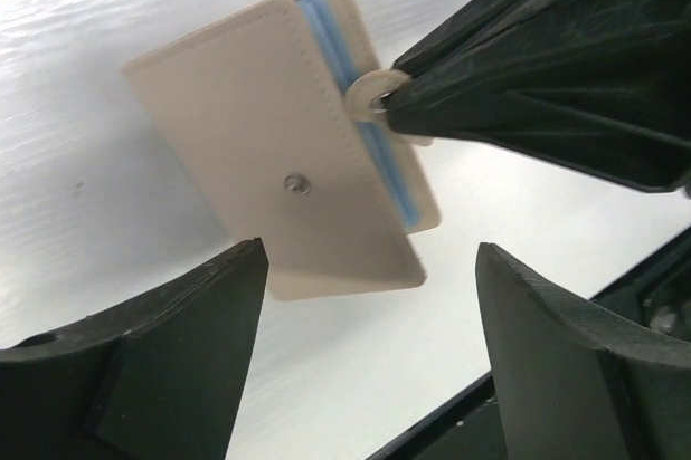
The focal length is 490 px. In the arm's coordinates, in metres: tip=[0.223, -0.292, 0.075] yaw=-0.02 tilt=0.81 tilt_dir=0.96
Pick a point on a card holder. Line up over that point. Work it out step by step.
Card holder: at (306, 174)
Spot straight below the gripper: (355, 240)
Error right in the picture: about -0.013 m
Error up in the picture: about 0.022 m
Picture right, in the arm's axes = (cos(yaw), sin(yaw)) = (cos(-0.02), sin(-0.02)) = (1.000, -0.020)
Picture up, in the arm's axes = (-sin(yaw), cos(yaw)) = (0.020, 1.000)
Move = error right * picture right + error up * picture up = -0.013 * (1.000, -0.020) + 0.022 * (0.020, 1.000) = (-0.013, 0.022) m
Target = tip + move = (0.223, -0.292) + (-0.013, 0.022) = (0.210, -0.270) m
Distance to move = sqrt((-0.013)^2 + 0.022^2) = 0.026 m
Lined up already (within 0.02 m)? 0.026 >= 0.02, so no
